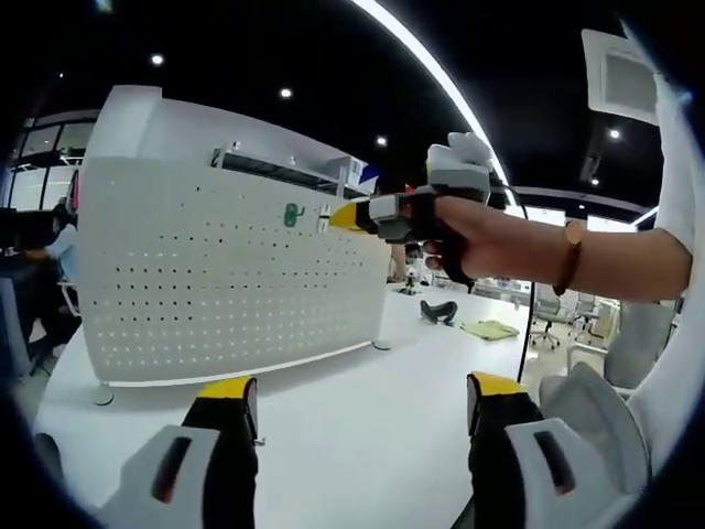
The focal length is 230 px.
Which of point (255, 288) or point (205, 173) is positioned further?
point (255, 288)

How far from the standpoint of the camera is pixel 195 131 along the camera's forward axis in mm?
1833

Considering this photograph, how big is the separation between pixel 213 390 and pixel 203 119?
3091 millimetres

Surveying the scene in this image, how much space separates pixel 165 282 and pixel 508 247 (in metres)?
0.43

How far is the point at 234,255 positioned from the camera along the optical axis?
34.9cm

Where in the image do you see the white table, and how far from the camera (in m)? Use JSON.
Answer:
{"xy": [353, 430], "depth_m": 0.293}

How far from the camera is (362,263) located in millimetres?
577

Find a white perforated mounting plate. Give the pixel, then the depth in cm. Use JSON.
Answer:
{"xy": [220, 276], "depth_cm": 33.7}

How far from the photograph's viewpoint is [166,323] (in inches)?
10.72

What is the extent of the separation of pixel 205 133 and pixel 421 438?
3101mm

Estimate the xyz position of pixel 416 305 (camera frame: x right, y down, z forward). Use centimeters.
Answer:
(32.1, 19.5, 122.8)

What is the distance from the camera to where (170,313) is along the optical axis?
0.28 meters

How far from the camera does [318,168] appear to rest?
10.423ft

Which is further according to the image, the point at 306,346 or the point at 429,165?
the point at 306,346

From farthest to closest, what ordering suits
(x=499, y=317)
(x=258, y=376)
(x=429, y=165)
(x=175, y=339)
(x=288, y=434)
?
(x=499, y=317)
(x=258, y=376)
(x=175, y=339)
(x=288, y=434)
(x=429, y=165)

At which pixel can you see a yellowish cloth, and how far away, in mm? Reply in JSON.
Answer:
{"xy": [489, 328], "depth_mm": 855}

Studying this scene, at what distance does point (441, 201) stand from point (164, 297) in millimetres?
399

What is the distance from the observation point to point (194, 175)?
0.27 m

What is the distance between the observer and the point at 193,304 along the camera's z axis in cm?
30.6

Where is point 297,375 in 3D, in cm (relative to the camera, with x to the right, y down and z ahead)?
(-12.3, 21.6, 43.2)
